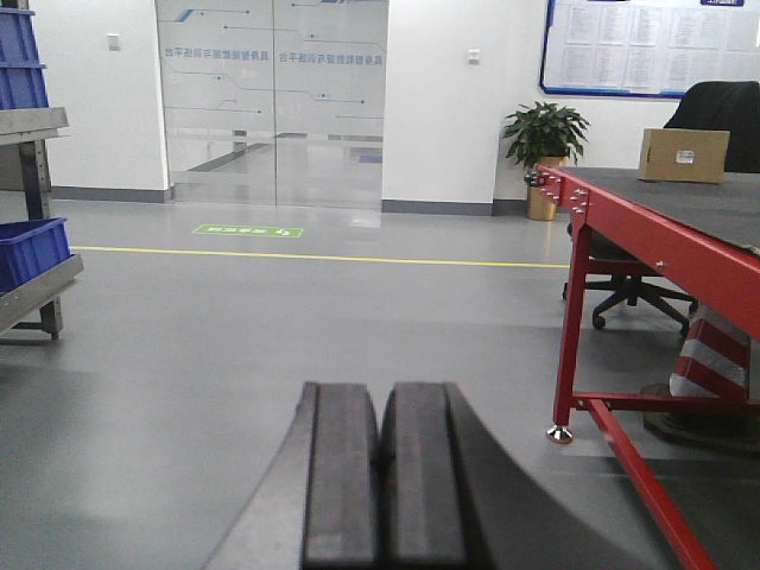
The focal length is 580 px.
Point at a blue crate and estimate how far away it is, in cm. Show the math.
Location: (21, 83)
Edge pixels: (24, 64), (24, 107)
Span in the image = 107 - 64 = 43 px
Real span ~ 13.9 cm
Depth = focal length * real span / span in the image = 580 * 13.9 / 43 = 187.5 cm
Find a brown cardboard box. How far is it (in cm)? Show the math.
Location: (679, 154)
Edge pixels: (642, 153), (725, 157)
Span in the image = sqrt((725 - 642)**2 + (157 - 153)**2) = 83 px
Real span ~ 24.1 cm
Depth = focal length * real span / span in the image = 580 * 24.1 / 83 = 168.4 cm
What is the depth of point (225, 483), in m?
1.559
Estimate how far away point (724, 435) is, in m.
1.795
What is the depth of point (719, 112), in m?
2.671
